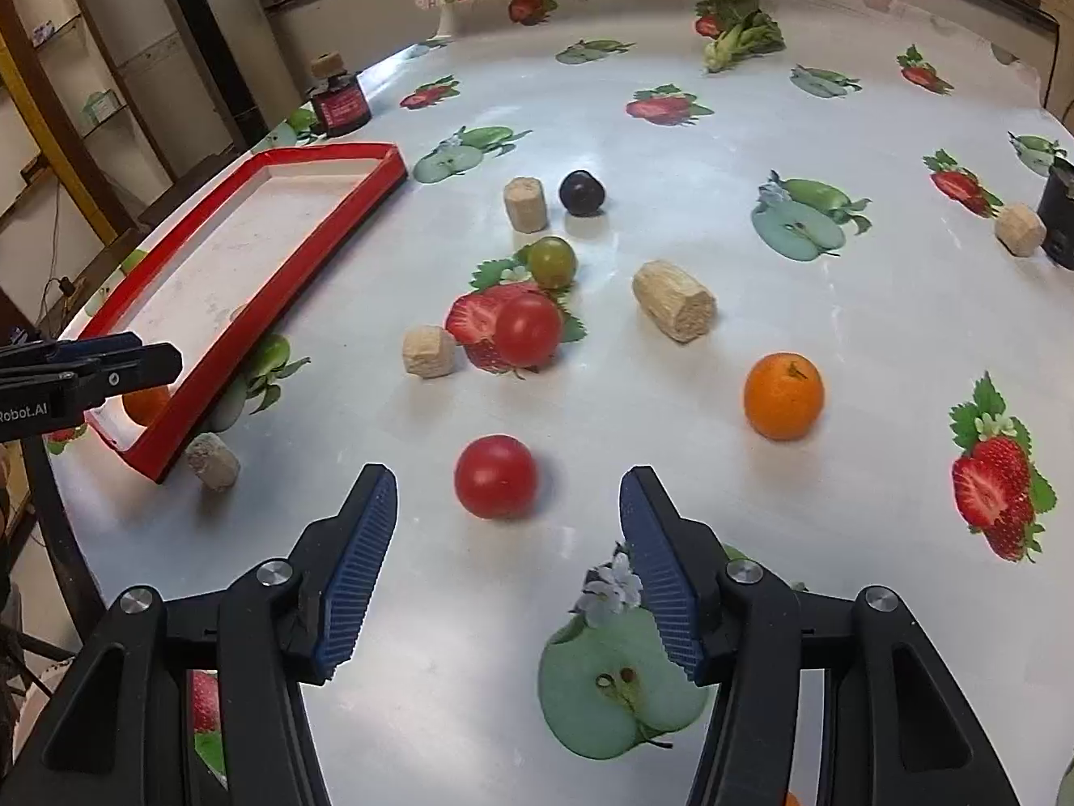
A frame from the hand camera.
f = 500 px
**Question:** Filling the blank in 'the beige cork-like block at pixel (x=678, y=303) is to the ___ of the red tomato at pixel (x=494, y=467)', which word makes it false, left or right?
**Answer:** left

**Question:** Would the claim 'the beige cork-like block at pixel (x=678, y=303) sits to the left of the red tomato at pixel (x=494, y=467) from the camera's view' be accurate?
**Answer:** no

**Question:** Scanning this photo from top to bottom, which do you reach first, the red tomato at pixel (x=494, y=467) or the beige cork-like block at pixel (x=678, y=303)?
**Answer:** the beige cork-like block

